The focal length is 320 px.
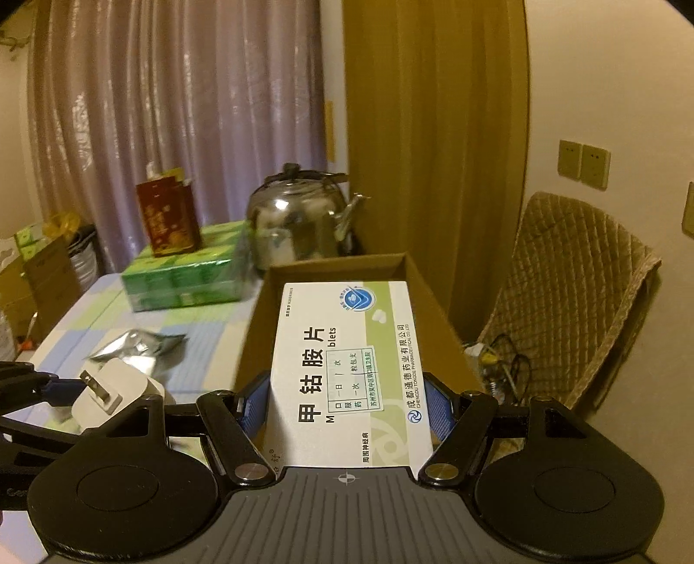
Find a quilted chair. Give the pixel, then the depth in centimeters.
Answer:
[577, 295], 55.1 centimeters

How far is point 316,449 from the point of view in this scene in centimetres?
11.2

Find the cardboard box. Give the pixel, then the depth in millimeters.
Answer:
[338, 269], 483 millimeters

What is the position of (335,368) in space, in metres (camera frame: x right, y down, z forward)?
(-0.004, 0.028, 0.135)

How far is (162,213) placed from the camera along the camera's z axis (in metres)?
0.563

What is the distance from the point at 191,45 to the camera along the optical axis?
3.453 feet

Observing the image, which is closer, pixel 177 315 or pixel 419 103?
pixel 177 315

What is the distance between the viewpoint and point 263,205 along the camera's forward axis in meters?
0.642

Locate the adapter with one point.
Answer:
[115, 388]

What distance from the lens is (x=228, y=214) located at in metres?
1.566

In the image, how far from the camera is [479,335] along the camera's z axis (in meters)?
1.044

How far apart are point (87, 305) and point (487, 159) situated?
43.46 inches

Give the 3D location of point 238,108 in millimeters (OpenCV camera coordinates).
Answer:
(-509, -910, 1288)

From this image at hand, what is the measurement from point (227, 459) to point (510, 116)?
0.926 meters

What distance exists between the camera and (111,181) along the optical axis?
131.1 centimetres

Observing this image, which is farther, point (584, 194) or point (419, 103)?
point (419, 103)

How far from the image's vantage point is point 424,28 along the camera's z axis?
545mm

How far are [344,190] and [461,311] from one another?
52.5cm

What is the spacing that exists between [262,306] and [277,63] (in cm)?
136.3

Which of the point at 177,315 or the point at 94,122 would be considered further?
the point at 94,122
